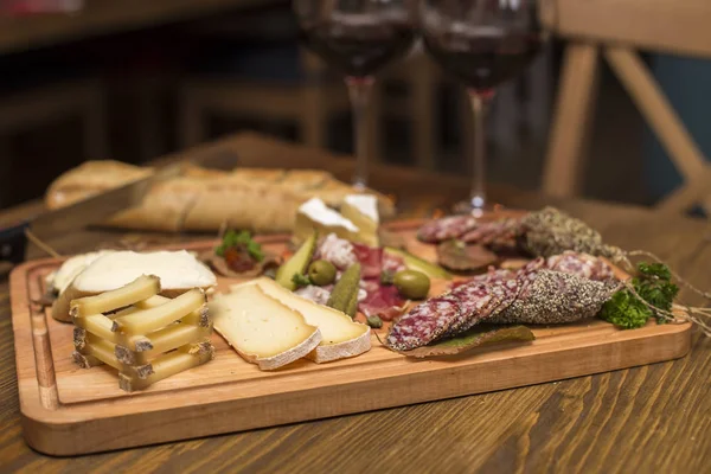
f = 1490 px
true length of the white cheese wedge at (133, 268): 10.1 centimeters
less depth (the bread loaf vs the cheese slice at (326, 322)): the cheese slice
